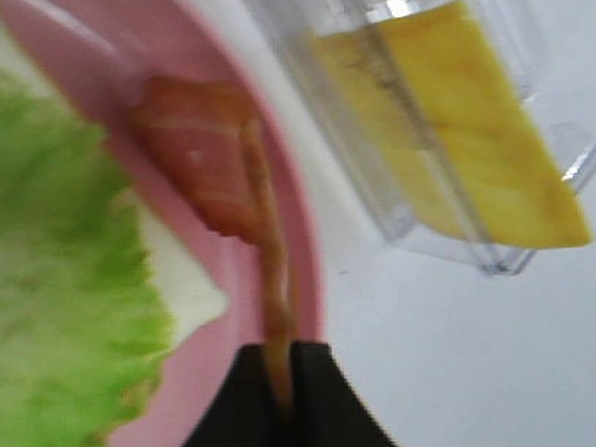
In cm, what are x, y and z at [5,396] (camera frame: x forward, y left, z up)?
(16.3, 6.6, -3.9)

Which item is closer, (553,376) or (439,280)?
(439,280)

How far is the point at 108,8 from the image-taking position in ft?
0.61

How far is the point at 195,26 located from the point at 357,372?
141 mm

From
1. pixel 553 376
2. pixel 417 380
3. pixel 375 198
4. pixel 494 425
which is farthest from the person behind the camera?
pixel 553 376

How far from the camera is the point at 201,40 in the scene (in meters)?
0.19

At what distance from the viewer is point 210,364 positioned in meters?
0.22

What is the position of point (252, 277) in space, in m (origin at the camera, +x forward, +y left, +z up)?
(0.221, 0.014, -0.017)

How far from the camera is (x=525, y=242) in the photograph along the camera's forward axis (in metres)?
0.22

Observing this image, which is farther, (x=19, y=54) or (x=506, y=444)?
(x=506, y=444)

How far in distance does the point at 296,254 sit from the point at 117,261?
0.06 m

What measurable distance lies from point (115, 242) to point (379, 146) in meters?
0.10

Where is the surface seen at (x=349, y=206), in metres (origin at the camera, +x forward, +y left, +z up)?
(0.262, -0.019, 0.006)

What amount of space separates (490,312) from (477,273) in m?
0.02

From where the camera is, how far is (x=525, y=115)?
0.19 m

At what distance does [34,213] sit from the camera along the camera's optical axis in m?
0.17

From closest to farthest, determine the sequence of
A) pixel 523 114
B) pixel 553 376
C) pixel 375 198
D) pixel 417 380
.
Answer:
pixel 523 114, pixel 375 198, pixel 417 380, pixel 553 376

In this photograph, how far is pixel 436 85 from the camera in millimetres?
200

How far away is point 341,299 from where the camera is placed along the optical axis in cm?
26.1

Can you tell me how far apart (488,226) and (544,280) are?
0.407ft

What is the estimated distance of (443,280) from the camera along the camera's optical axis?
294 mm

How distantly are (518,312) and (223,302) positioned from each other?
17.0 centimetres

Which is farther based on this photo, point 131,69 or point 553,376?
point 553,376
